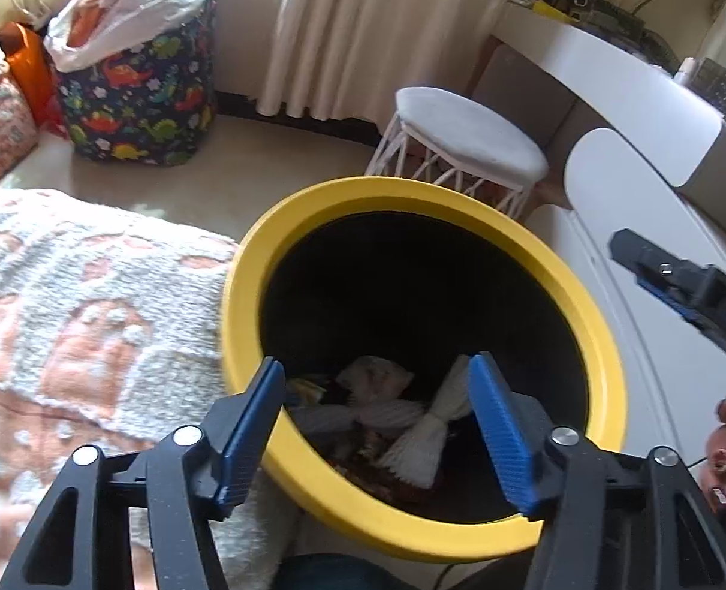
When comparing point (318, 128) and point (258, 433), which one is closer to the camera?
point (258, 433)

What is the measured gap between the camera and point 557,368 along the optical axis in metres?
0.262

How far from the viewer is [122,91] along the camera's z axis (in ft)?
2.266

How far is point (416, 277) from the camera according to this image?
1.079 ft

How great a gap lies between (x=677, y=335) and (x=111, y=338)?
0.565 metres

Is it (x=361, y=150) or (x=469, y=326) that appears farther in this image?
(x=361, y=150)

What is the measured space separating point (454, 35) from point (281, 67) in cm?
53.8

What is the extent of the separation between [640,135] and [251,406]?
25.19 inches

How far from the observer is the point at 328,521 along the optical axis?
0.418 ft

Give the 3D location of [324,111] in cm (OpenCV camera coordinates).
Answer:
(-13.2, -60.4, 111.1)

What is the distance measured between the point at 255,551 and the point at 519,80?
138.3cm

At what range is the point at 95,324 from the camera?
0.523 feet

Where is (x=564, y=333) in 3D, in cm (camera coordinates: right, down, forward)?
(16.0, 3.2, 26.3)

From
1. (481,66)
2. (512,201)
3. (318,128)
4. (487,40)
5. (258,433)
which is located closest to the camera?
(258,433)

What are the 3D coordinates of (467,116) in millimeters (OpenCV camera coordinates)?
(217, -372, 683)

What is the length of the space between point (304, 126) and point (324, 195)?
1.132 metres

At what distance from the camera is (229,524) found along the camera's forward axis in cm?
14.5

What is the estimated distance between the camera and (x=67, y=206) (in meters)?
0.200

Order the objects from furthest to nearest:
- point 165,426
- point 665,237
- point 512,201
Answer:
point 512,201
point 665,237
point 165,426

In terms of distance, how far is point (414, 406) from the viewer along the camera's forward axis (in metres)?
0.366

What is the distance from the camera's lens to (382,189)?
0.898 ft

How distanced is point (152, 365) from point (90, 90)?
96.8 centimetres

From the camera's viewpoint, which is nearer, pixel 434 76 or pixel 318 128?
pixel 434 76
